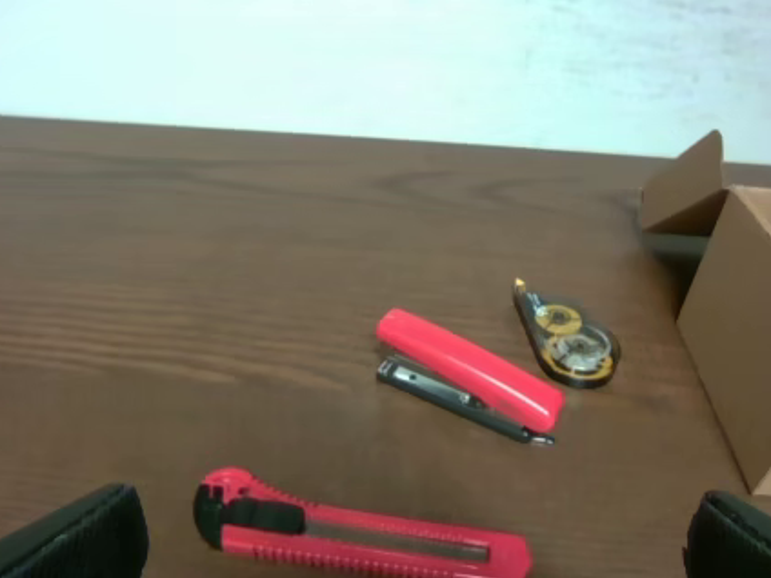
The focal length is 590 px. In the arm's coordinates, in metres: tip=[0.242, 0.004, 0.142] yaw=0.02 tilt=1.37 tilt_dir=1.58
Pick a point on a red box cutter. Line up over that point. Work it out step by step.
Red box cutter: pixel (257, 522)
Going straight down, the gripper lands: below the picture
Offset right in the picture: about -0.057 m
Offset up in the picture: about 0.086 m
Picture right, in the arm's axes = (cos(yaw), sin(yaw)) = (cos(0.02), sin(0.02)) = (1.000, 0.020)
Picture up, in the arm's axes = (-sin(yaw), cos(yaw)) = (-0.020, 1.000)
Move = offset right * picture right + offset up * picture up = -0.057 * (1.000, 0.020) + 0.086 * (-0.020, 1.000) = (-0.059, 0.085) m
New position = tip + move = (0.242, 0.004) + (-0.059, 0.085) = (0.183, 0.089) m
Distance to move = sqrt((-0.059)^2 + 0.085^2) = 0.103 m
Already lined up (within 0.02 m)? 0.103 >= 0.02, so no
